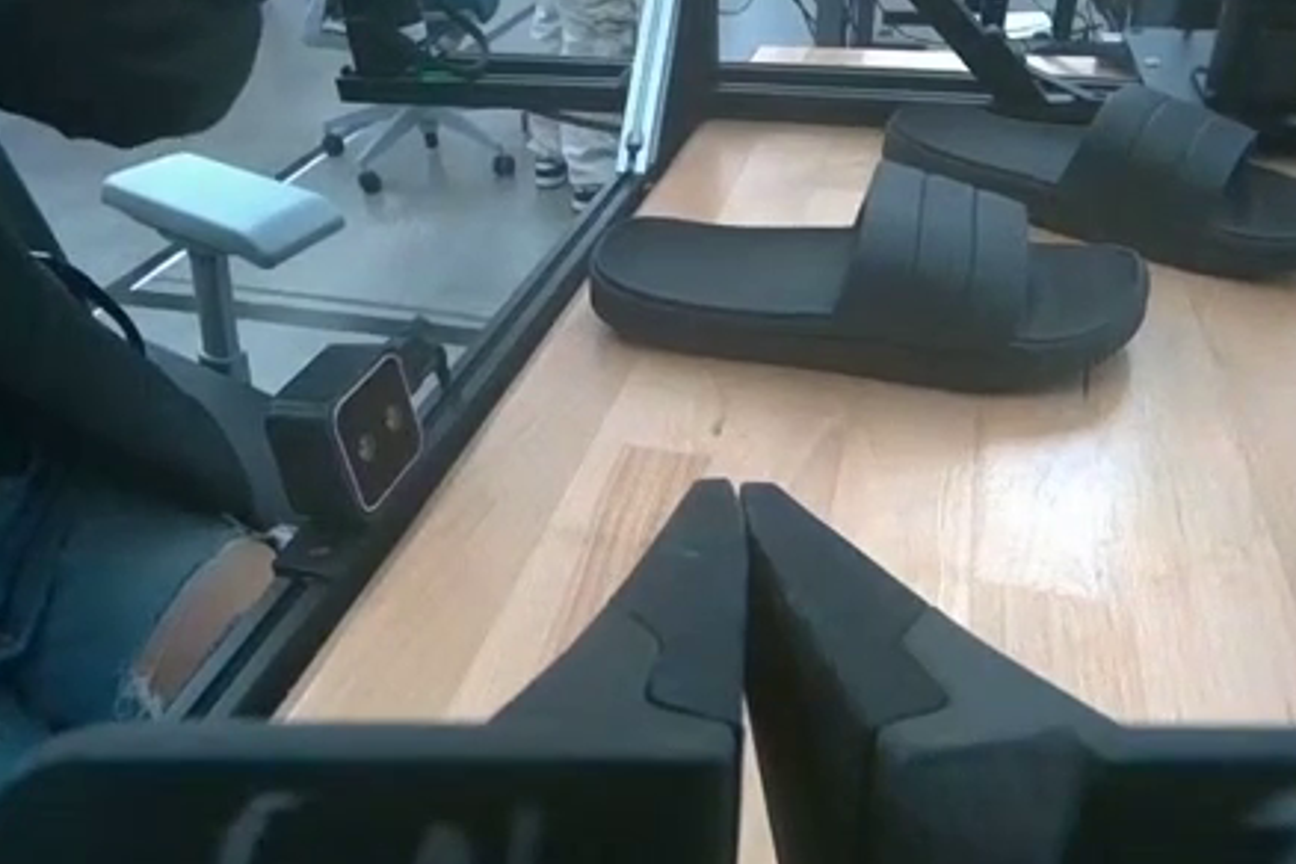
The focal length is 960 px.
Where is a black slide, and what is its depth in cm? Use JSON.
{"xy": [921, 297], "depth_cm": 37.3}
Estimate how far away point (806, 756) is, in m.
0.076
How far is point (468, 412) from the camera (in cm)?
39.4
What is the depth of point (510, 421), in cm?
39.5
